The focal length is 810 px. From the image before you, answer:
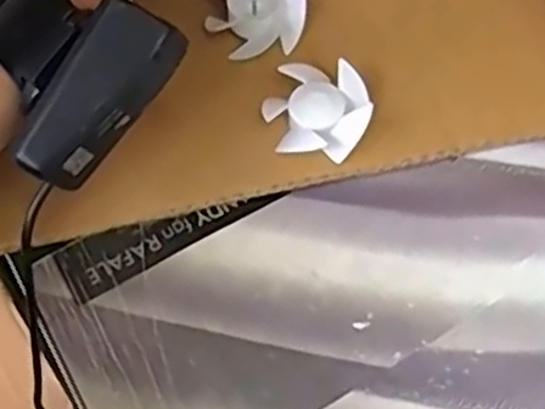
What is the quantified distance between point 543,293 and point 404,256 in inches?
2.22

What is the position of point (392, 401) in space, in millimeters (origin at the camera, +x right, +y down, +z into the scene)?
(45, 74, 317)

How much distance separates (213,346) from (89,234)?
0.073m

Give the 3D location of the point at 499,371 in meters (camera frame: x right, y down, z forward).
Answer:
(0.087, 0.064, 0.323)

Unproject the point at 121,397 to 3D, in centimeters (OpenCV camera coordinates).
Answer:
(-5.8, 7.4, 31.4)

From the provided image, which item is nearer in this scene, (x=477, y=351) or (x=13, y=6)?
(x=13, y=6)

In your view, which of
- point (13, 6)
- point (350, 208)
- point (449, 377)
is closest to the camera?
point (13, 6)

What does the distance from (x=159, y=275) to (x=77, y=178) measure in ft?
0.203

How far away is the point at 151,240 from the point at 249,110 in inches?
2.88

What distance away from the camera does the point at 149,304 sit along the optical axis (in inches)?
13.04

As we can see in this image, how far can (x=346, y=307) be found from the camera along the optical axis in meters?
0.334

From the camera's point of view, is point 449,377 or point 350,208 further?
point 350,208

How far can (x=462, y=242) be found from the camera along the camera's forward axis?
34.9 centimetres

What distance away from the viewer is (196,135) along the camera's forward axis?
36.2cm

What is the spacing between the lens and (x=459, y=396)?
319 mm

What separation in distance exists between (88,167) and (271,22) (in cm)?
12.3

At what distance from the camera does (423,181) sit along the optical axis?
35.8 centimetres

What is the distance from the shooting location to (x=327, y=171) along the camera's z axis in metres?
0.352

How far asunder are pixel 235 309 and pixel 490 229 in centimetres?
11.4

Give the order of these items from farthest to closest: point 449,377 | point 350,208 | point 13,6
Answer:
point 350,208
point 449,377
point 13,6

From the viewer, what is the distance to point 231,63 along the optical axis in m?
0.375

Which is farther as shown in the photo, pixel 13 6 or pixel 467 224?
pixel 467 224

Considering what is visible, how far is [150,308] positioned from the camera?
330 millimetres
